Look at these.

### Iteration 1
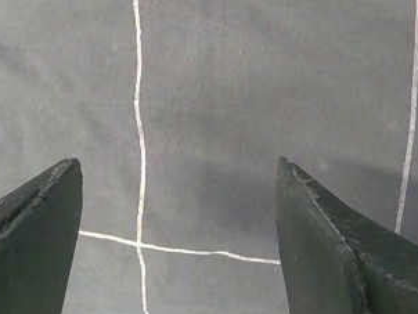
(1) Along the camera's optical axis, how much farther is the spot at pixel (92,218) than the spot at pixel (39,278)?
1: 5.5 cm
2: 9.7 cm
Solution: 2
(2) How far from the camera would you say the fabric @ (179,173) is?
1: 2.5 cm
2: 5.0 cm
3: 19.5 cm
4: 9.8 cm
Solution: 3

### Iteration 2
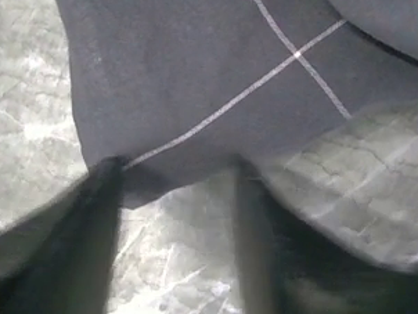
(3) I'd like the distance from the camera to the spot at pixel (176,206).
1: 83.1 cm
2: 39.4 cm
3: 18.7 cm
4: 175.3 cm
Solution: 3
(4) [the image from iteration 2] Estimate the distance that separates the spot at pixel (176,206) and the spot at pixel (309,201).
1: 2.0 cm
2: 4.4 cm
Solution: 2
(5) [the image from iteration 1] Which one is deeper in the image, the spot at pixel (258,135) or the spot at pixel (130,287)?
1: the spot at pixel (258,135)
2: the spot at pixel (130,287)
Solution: 2
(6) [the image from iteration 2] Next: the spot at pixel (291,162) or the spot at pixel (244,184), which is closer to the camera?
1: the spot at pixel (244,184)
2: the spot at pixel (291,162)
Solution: 1
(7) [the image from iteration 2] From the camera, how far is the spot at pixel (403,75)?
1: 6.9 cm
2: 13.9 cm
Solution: 2
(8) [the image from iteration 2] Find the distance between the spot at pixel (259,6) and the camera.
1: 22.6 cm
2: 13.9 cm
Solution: 2
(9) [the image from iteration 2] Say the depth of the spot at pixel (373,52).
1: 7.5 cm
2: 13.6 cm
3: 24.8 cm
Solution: 2
